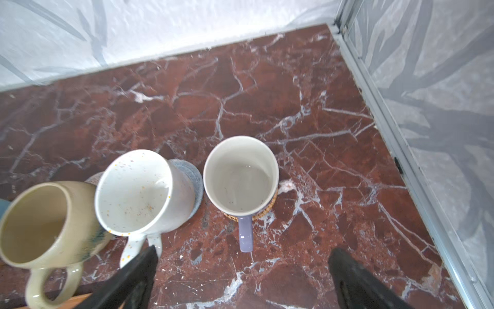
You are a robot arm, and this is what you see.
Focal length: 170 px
Measured against the speckled white mug at column 144, row 196 and the cream-yellow cup, the gripper tips sit closer to the speckled white mug.
